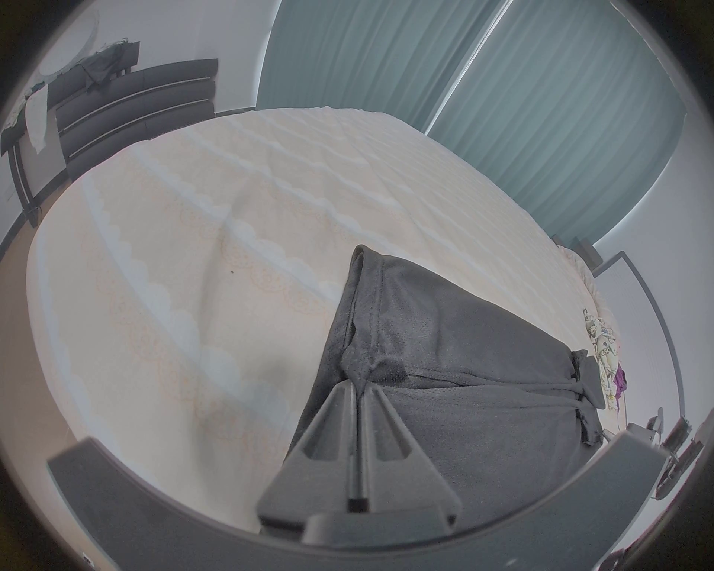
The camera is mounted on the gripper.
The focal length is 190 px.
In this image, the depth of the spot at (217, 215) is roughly 13 centimeters.
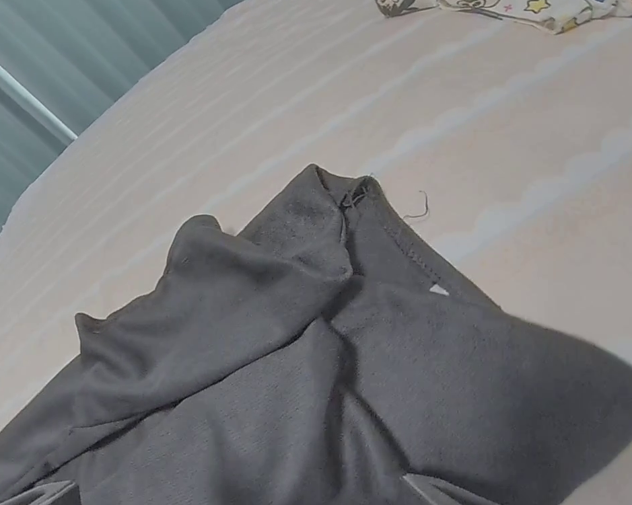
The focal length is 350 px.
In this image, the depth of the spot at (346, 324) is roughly 15 centimeters.
